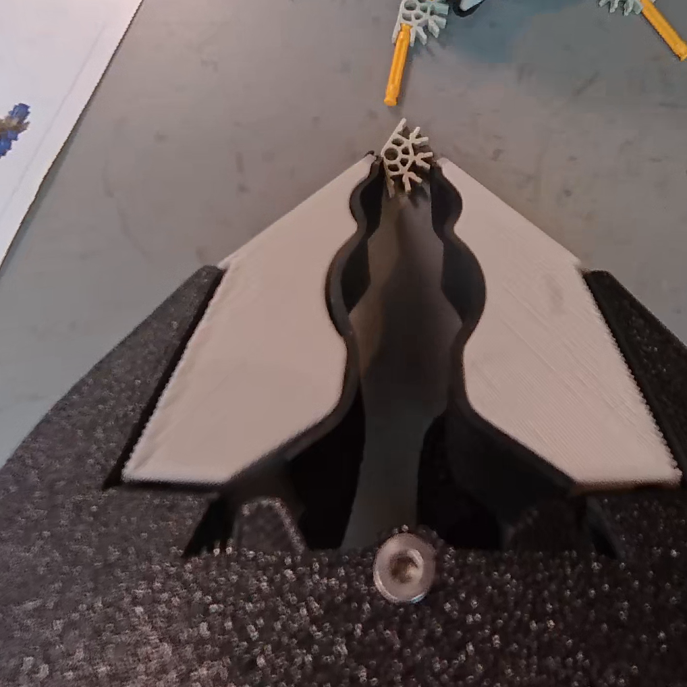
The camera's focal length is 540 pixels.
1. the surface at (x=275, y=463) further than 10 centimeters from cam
no
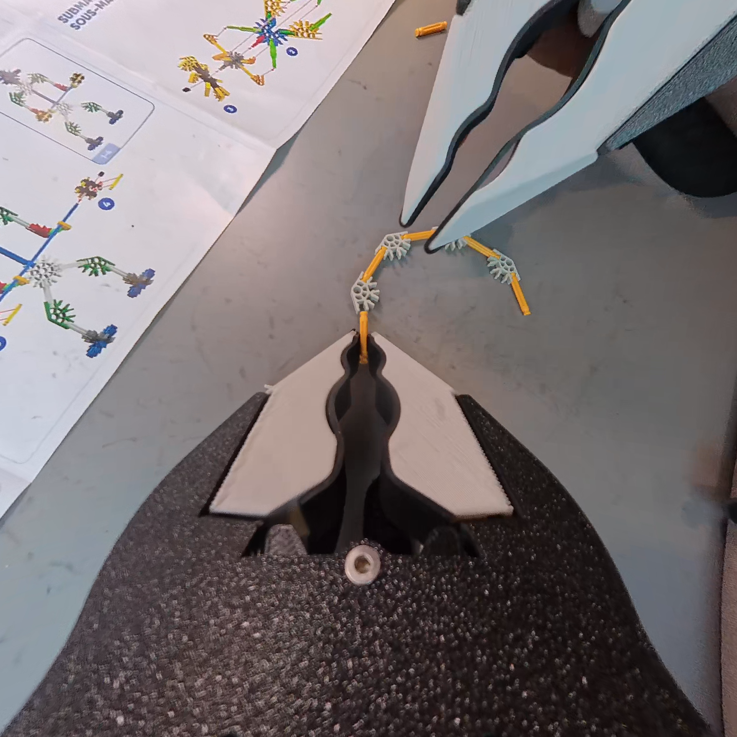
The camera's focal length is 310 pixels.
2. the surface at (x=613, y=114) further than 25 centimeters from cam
no
